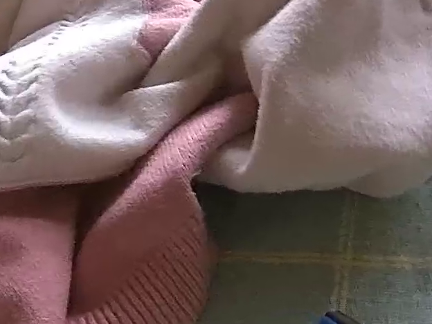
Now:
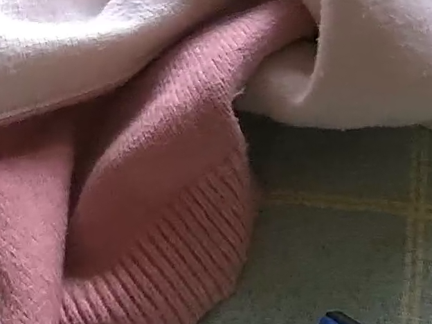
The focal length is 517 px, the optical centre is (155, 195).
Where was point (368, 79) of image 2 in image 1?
[291, 158]
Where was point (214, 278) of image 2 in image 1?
[178, 315]
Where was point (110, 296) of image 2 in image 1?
out of view
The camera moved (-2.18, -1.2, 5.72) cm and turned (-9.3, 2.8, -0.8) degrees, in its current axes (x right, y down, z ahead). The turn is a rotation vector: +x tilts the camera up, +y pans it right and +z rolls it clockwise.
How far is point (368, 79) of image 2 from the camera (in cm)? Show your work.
Same point in image 1: (291, 158)
Lens distortion: too large to triangulate
Estimated depth ~ 15.7 cm
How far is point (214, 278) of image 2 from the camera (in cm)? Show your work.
Same point in image 1: (178, 315)
Lens distortion: small
With the camera's turn undone = (178, 315) rotated by (9.3, -2.8, 0.8) degrees = (151, 229)
Parallax in x = 151 - 214 = -63 px
Pixels from centre = 151 - 155 = -4 px
Depth = (focal length * move right - pixels from centre * move ahead) / parallax = (517 * (-2.18) - (-4) * 5.72) / (-63) = (-1127.06 - (-22.88)) / (-63) = -1104.18 / (-63) = 17.5 cm
